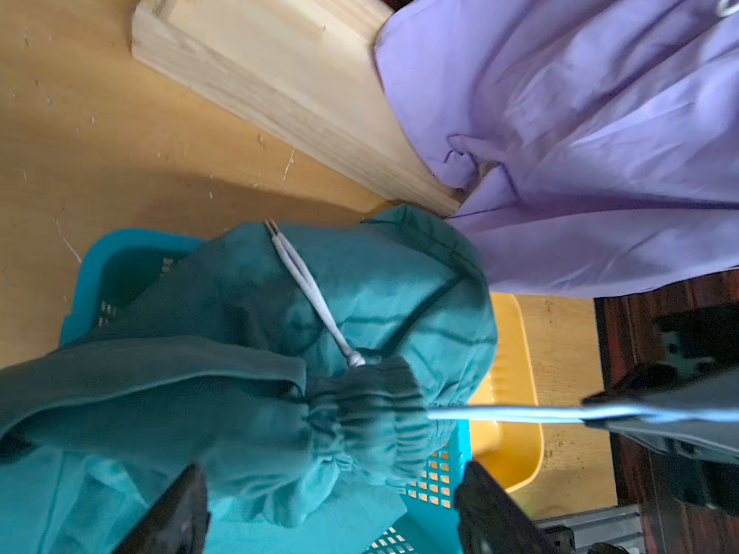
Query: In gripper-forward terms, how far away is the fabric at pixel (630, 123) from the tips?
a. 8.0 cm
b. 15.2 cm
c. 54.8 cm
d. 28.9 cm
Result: d
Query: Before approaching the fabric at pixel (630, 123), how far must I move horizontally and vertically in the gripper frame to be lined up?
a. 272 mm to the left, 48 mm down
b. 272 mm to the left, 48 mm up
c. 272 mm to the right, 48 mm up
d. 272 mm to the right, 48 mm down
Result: c
